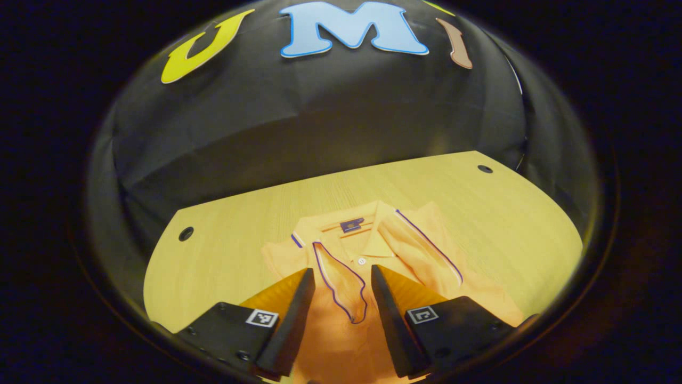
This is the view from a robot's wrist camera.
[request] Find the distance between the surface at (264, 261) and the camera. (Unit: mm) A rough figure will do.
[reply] 238
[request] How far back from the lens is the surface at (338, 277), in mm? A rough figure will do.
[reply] 188
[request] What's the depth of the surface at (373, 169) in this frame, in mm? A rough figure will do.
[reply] 479
